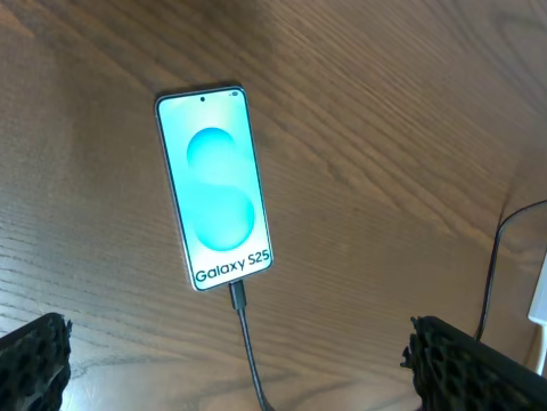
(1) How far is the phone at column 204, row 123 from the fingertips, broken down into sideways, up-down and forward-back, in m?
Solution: left: 0.024 m; up: 0.008 m; forward: 0.196 m
